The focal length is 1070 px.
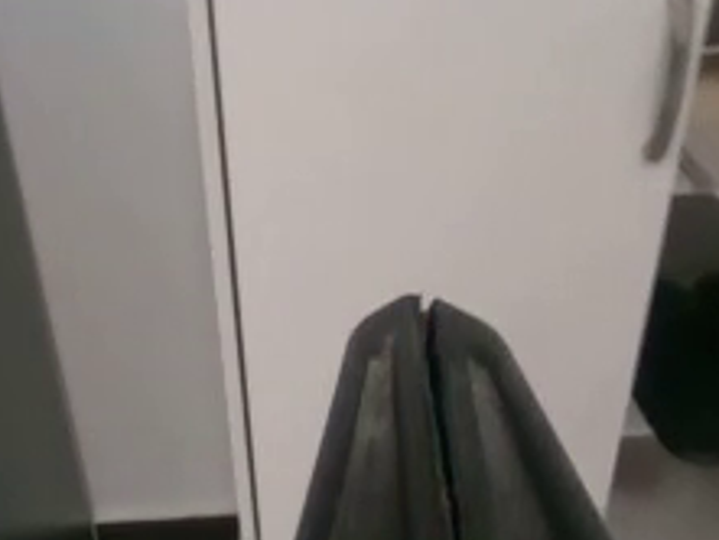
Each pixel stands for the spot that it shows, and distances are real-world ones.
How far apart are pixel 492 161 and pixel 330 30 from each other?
10.9 centimetres

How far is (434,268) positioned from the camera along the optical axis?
586 mm

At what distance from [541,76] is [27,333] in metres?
0.499

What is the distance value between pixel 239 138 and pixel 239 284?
87 mm

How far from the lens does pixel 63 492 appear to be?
91.8cm

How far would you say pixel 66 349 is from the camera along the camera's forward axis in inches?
37.01

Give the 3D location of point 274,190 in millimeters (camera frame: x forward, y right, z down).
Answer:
(551, -43, -40)

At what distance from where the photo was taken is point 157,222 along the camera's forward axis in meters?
0.879

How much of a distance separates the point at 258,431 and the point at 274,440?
16 millimetres

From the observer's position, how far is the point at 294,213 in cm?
56.0

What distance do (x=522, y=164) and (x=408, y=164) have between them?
5.9 cm

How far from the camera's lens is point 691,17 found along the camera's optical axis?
510 millimetres

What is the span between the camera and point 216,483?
103.9cm

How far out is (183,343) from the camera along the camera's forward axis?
0.948 m

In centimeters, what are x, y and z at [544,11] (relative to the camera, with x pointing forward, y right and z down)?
(51.1, 8.7, -11.9)

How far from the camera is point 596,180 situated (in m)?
0.563

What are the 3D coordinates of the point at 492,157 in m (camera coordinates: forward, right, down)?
(0.550, 0.068, -0.056)

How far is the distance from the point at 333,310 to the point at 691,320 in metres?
0.355
